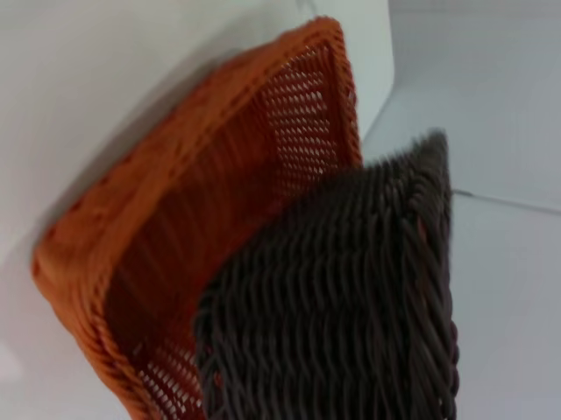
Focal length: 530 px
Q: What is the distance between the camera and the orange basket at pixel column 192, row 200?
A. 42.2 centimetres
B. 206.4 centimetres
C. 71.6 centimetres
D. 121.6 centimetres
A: A
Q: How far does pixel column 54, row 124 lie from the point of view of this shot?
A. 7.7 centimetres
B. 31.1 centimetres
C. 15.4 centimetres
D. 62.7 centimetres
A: B
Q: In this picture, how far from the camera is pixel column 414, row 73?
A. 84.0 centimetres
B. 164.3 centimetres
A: A
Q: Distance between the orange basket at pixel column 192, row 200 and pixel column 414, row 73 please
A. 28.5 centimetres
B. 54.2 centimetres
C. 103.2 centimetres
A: B
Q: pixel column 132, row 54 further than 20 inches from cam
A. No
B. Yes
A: A
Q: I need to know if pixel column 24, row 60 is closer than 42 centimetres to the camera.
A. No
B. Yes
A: B
